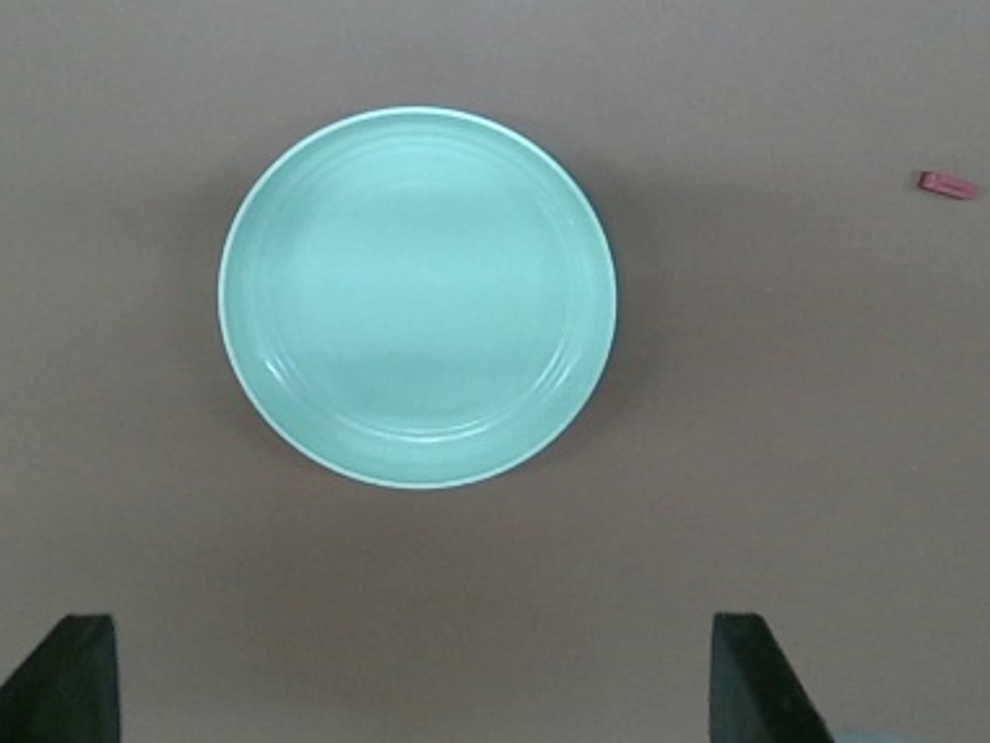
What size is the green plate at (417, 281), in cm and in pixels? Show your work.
Real size ≈ 19.5 cm
Edges: (219, 297), (614, 297)
Size in pixels = 614 − 219 = 395 px
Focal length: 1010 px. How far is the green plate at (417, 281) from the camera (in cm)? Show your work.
Distance from the camera = focal length × real size / size in pixels = 1010 × 19.5 / 395 = 49.9 cm
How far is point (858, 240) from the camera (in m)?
0.520
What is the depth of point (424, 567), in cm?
56.0
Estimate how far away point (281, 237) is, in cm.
50.4
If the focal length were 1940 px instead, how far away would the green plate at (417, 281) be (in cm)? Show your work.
Distance from the camera = focal length × real size / size in pixels = 1940 × 19.5 / 395 = 95.8 cm
